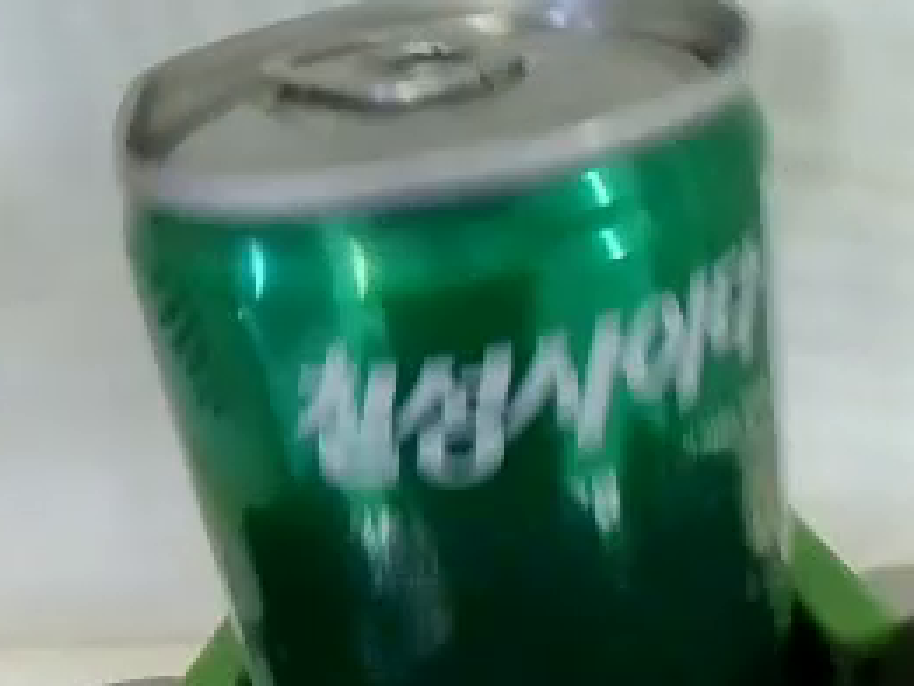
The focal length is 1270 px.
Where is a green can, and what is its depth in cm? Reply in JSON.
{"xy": [449, 229], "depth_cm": 8.7}
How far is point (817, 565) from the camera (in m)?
0.121
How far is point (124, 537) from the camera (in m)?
0.250
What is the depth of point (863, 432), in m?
0.241
